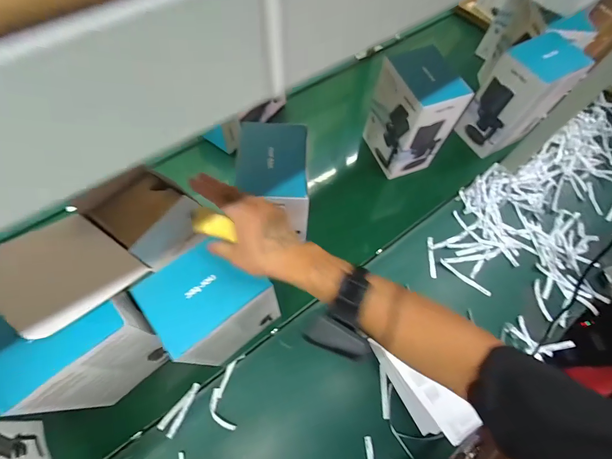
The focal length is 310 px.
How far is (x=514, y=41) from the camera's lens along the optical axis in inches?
29.03

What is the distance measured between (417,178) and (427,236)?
21.5 centimetres

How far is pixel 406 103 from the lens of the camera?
1.942ft

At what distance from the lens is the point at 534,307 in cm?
64.2

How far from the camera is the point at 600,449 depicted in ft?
0.664

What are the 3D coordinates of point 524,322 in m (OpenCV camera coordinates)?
(0.441, 0.188, 0.623)

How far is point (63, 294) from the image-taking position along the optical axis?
1.501 feet

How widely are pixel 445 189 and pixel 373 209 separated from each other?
0.661 feet

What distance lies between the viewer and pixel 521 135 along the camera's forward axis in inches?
28.11

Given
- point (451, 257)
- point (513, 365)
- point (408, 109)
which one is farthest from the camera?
point (451, 257)

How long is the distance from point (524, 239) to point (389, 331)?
1.856 ft

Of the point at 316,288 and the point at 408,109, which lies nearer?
the point at 316,288

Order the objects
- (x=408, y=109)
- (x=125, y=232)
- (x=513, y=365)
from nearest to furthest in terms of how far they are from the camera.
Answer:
(x=513, y=365), (x=125, y=232), (x=408, y=109)

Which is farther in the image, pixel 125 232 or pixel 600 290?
pixel 600 290

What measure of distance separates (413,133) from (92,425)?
845 millimetres

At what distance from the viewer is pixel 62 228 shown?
1.498 feet

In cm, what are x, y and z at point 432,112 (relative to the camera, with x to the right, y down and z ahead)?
(23.6, -21.8, 57.6)

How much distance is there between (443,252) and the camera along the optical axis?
692mm

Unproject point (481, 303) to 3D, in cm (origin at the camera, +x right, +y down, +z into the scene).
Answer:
(36.6, 15.4, 64.4)

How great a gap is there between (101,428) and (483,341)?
0.705 m

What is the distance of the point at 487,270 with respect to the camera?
2.176ft

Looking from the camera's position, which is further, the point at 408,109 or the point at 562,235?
the point at 562,235

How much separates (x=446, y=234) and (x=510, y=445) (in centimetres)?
51.0
